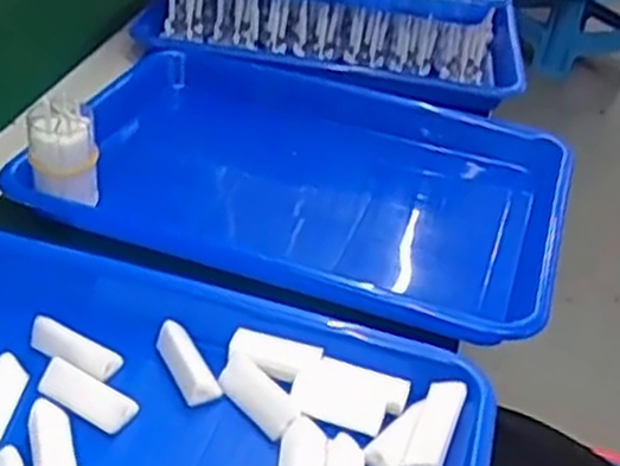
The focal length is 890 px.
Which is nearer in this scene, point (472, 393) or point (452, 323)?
point (472, 393)

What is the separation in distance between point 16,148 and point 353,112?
0.882 ft

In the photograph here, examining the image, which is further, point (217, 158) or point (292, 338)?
point (217, 158)

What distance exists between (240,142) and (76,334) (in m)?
0.324

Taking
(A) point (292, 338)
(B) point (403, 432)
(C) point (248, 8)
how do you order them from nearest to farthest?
(B) point (403, 432) → (A) point (292, 338) → (C) point (248, 8)

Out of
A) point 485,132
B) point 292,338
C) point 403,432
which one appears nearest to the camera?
point 403,432

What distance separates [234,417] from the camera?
42.2 centimetres

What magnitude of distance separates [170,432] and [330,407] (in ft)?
0.254

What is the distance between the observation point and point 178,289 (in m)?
0.469

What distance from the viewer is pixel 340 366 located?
0.449 m

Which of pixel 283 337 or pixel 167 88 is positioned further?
pixel 167 88

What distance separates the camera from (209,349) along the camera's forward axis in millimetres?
463

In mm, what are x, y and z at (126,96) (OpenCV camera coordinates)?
(-149, -110, 713)

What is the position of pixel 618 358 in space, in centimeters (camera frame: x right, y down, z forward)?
(64.8, 26.4, 190.2)

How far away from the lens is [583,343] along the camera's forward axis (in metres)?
1.891

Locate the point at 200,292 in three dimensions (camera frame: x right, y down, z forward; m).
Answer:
(-0.057, 0.031, 0.466)

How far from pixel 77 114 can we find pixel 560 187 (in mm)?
354

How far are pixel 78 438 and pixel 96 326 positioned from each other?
7.8 cm

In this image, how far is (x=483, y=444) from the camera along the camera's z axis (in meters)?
0.417

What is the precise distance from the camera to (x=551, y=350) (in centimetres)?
186.5

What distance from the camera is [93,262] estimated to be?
1.558ft

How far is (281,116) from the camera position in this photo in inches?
28.02

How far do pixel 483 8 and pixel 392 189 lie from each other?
158 mm
